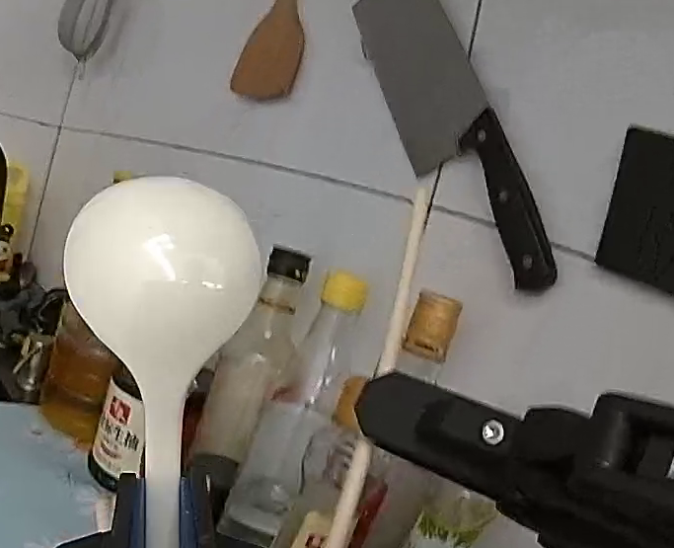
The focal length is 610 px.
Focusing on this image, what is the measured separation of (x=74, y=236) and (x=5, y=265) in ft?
2.948

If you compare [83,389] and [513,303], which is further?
[83,389]

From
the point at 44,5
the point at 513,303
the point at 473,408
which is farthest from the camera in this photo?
the point at 44,5

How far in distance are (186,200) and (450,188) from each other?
33.9 cm

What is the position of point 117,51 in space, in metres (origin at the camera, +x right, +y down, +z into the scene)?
(-0.320, -0.354, 0.864)

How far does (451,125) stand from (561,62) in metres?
0.096

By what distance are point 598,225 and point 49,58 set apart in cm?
93.9

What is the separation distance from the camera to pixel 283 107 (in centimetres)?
57.5

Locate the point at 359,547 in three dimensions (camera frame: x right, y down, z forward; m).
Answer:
(0.021, 0.170, 0.361)

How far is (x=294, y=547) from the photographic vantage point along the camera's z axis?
12.98 inches

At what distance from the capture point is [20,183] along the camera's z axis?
3.019 feet

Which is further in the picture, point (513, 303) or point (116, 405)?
point (116, 405)

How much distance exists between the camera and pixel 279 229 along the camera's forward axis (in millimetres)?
555

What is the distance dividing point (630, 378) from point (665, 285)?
57 mm

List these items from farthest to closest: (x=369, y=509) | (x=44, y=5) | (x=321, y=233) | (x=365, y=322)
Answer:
(x=44, y=5) > (x=321, y=233) > (x=365, y=322) > (x=369, y=509)

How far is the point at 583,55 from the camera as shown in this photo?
374 mm

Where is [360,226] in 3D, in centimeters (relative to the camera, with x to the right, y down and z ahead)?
(2.0, -3.8, 49.1)

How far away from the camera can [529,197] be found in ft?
1.251

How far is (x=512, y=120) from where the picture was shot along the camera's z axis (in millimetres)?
410

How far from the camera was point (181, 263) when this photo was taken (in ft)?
0.376

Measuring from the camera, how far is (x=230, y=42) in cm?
65.5

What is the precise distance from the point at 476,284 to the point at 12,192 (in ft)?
2.647
